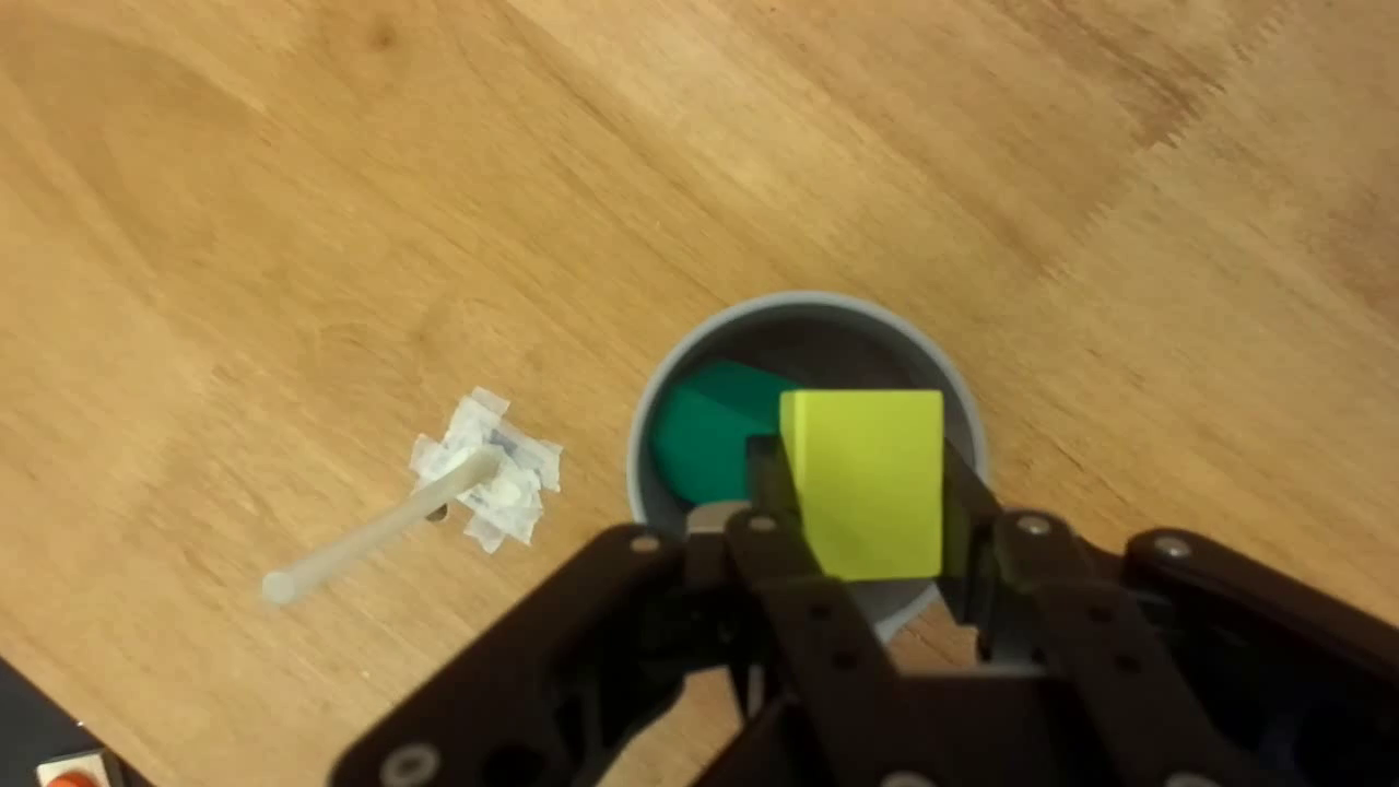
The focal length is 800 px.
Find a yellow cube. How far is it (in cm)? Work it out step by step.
Pixel: (869, 493)
Edges: (862, 390), (862, 580)
Size in pixels = 580 − 390 = 190 px
Actual size ≈ 3.6 cm
Depth = focal length × actual size / size in pixels = 800 × 3.6 / 190 = 15.2 cm
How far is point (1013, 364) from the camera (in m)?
0.240
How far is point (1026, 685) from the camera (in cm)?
9.4
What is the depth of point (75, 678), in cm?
29.1
